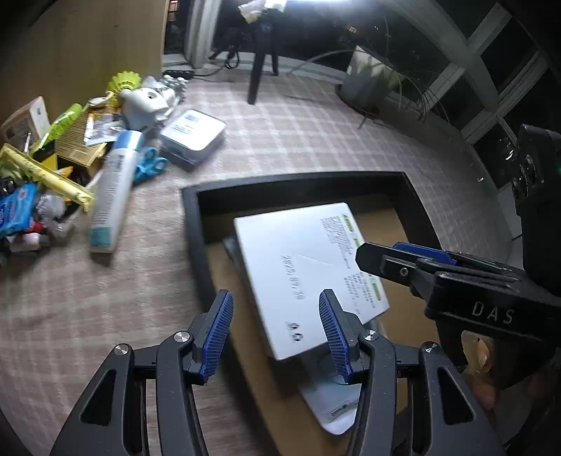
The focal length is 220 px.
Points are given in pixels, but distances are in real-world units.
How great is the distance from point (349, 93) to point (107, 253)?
57.2 centimetres

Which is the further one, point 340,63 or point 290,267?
point 340,63

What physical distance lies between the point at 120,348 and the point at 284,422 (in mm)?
186

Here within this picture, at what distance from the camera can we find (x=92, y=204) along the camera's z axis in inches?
6.44

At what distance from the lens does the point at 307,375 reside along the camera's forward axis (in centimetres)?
18.4

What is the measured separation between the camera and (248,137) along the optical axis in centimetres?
27.9

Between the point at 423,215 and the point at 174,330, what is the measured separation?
357 mm

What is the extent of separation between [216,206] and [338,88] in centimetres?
48.4

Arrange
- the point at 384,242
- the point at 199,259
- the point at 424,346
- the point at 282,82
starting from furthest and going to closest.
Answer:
the point at 282,82 > the point at 384,242 > the point at 199,259 > the point at 424,346

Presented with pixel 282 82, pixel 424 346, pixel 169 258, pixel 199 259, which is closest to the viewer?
pixel 424 346

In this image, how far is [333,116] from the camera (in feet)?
1.222

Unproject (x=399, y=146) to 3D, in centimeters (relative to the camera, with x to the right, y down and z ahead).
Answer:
(30.4, -22.7, 42.9)

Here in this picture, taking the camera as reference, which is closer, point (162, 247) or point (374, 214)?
point (162, 247)

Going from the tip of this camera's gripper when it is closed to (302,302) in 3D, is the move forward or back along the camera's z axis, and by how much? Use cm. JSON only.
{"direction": "forward", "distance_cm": 3.3}

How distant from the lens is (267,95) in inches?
13.25

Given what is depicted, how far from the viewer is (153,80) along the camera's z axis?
0.225 m

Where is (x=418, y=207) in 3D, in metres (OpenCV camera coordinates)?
(0.221, -0.048, 0.277)

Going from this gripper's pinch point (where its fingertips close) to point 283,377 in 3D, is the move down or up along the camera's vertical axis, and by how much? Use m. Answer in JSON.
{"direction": "down", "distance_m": 0.101}

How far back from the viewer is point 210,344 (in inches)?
3.00

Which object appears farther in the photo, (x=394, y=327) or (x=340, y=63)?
(x=340, y=63)

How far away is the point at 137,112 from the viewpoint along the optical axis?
0.189 m

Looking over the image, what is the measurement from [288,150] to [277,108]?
0.350 ft

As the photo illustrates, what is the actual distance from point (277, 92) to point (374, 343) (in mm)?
435

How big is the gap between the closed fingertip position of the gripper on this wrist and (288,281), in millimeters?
39

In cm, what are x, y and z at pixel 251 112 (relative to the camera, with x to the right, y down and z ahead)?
(-3.9, -20.6, 30.5)

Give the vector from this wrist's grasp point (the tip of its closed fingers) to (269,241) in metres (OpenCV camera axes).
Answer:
(-0.005, -0.032, 0.047)

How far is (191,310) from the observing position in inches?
7.21
